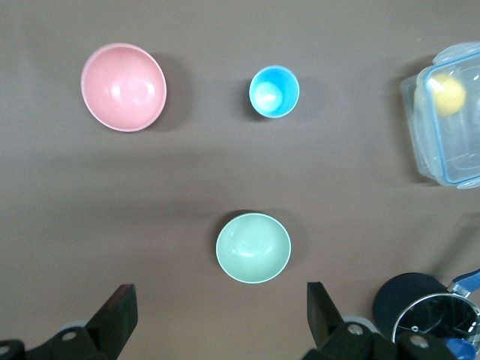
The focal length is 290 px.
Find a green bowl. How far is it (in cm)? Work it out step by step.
Position in the image: (253, 247)
Opposite edges: (216, 248), (290, 248)
Span in pixels = 290 − 216 = 74 px
Physical span ≈ 13.8 cm
Distance from the camera = focal length × physical span ÷ span in pixels = 290 × 13.8 ÷ 74 = 54.1 cm
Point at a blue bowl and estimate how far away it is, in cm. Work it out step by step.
Position in the image: (274, 93)
Opposite edges: (274, 65), (274, 117)
Span in pixels = 117 − 65 = 52 px
Physical span ≈ 8.2 cm
Distance from the camera = focal length × physical span ÷ span in pixels = 290 × 8.2 ÷ 52 = 45.7 cm
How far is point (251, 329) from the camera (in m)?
0.608
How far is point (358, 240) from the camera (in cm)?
57.6
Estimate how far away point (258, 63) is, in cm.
50.7
